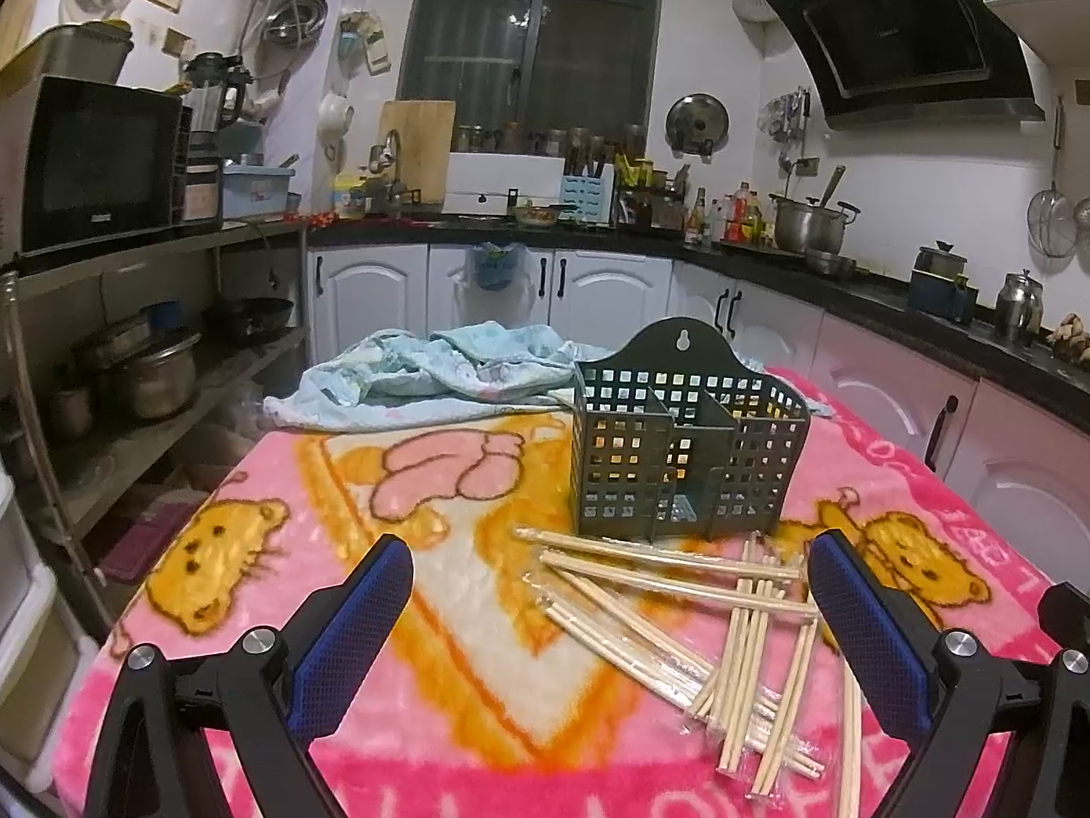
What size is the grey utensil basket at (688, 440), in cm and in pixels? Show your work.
True size ≈ 17.3 cm
Edge pixels: (688, 535), (694, 319)
Apparent size = √((694 - 688)² + (535 - 319)²) = 216 px
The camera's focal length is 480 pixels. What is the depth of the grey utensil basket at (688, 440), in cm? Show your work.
Distance from the camera = focal length × true size / apparent size = 480 × 17.3 / 216 = 38.4 cm
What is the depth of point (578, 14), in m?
1.690
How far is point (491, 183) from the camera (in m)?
1.842
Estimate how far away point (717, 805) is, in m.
0.166
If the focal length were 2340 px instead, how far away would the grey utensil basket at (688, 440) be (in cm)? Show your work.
Distance from the camera = focal length × true size / apparent size = 2340 × 17.3 / 216 = 187.4 cm
